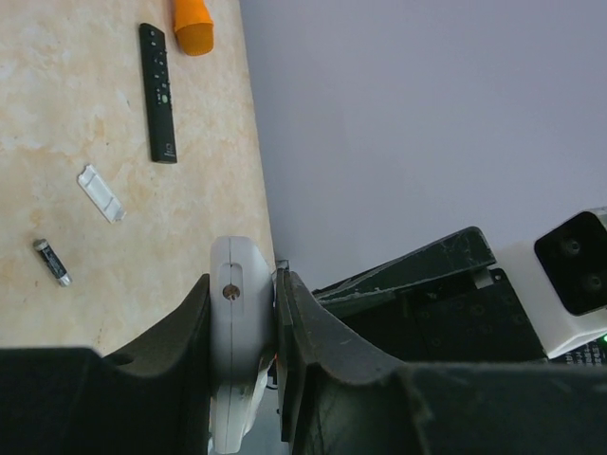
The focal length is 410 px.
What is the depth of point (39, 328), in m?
0.310
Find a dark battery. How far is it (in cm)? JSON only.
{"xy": [51, 263], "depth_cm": 31.5}
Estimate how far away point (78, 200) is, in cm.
35.5
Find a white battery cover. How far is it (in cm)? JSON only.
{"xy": [101, 192], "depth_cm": 37.8}
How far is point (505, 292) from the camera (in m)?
0.203
